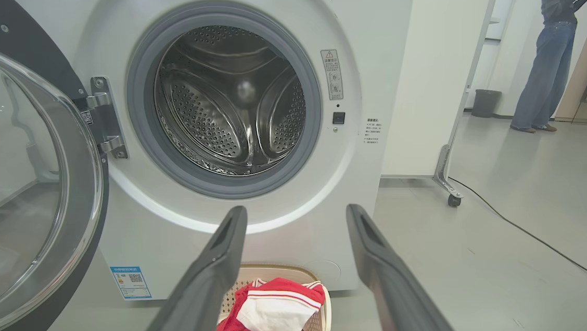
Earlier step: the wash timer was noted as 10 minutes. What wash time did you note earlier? 10 minutes
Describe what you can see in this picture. A white front-loading washing machine stands with its round door open and its drum empty, with a basket of red and white clothes in front of it and a person standing in the background.
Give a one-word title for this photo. Laundry
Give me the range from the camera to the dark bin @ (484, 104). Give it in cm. 326.3 cm
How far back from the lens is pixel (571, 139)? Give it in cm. 242.1 cm
